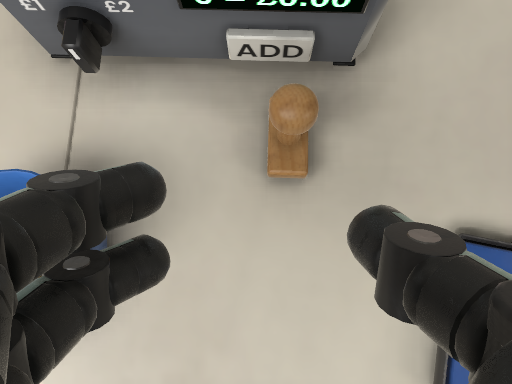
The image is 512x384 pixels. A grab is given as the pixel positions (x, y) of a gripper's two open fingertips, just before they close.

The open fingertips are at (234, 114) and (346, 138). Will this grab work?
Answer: Yes

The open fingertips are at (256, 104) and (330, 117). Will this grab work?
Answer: Yes

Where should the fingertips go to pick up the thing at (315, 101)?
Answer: [[253, 112], [329, 127]]

